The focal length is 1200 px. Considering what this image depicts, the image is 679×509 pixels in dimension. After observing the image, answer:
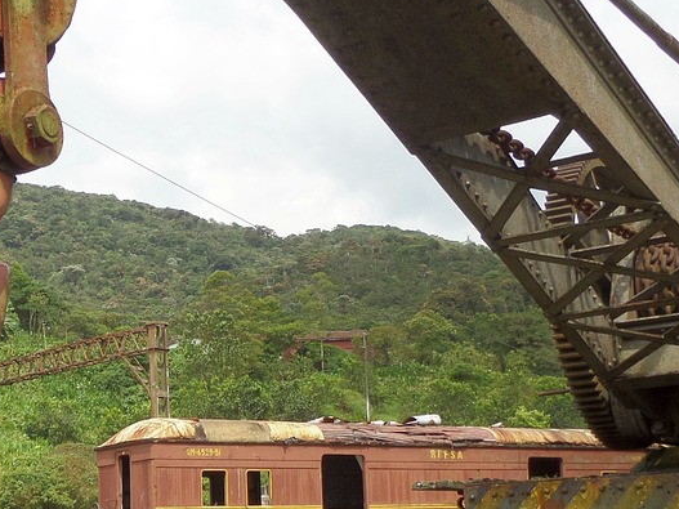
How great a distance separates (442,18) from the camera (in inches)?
202

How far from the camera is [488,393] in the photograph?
47.0 meters

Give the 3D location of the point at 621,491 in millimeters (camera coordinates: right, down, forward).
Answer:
(1507, 1284, 6694)

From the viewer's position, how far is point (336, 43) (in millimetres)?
5301

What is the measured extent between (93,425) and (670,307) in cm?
4777

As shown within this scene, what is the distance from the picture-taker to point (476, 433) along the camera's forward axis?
23.0 metres

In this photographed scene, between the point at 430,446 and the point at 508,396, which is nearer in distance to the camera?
the point at 430,446

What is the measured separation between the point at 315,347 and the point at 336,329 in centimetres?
807

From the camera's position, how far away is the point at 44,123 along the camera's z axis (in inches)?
108

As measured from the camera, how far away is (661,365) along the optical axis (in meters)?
7.21

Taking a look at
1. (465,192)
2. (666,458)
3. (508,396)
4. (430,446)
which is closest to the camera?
(465,192)

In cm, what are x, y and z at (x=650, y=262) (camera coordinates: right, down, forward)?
(181, 5, 735)

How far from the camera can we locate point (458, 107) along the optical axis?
564cm

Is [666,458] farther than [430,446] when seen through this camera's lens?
No

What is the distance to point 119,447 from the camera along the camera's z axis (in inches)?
788

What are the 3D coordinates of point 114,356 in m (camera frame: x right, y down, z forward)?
(-4.86, 2.20, 25.42)

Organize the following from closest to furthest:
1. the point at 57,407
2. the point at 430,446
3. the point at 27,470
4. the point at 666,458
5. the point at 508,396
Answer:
the point at 666,458, the point at 430,446, the point at 27,470, the point at 508,396, the point at 57,407

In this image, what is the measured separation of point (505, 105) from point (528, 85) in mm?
166

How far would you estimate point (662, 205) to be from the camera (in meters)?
5.93

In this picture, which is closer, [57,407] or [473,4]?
[473,4]

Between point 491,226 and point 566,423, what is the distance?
140 feet

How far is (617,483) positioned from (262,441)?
13.6m

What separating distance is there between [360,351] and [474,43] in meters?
54.0
